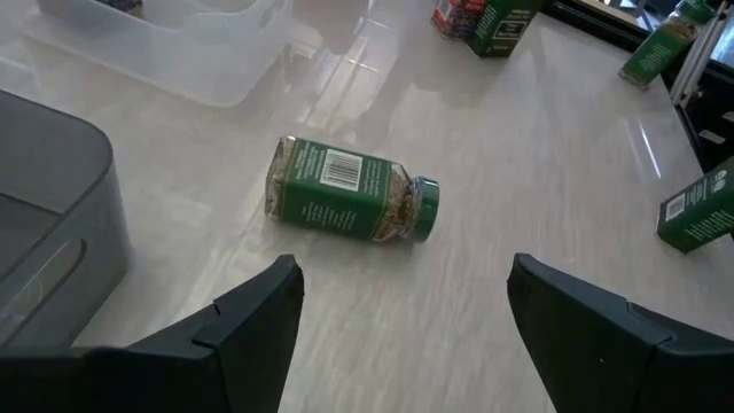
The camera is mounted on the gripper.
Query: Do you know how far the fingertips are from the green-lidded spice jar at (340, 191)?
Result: 12.1 cm
